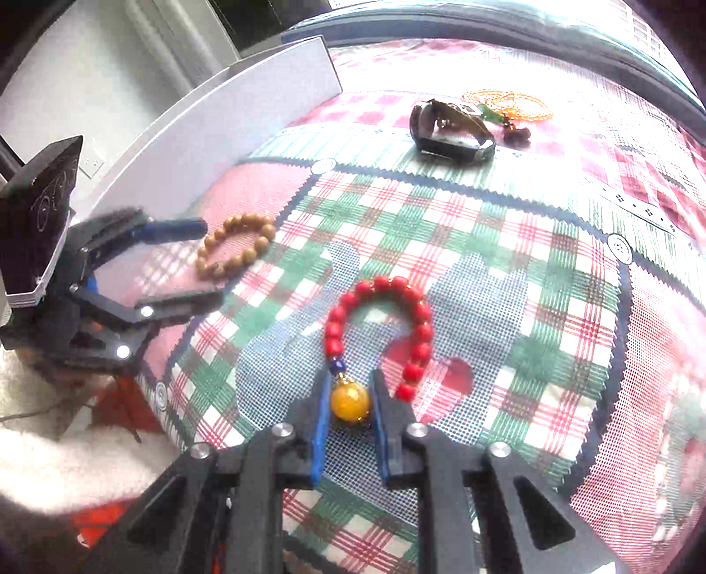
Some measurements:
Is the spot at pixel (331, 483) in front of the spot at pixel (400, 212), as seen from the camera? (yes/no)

Yes.

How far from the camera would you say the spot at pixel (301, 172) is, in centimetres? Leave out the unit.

22.4

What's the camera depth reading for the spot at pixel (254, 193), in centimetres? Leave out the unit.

23.1

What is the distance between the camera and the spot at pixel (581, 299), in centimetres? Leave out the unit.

10.6

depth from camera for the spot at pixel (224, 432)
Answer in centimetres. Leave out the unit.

13.1

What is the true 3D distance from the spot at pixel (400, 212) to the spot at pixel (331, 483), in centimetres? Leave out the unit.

16.4

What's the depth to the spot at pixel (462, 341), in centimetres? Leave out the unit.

12.3

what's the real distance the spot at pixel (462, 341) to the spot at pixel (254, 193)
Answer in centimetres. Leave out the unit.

21.8

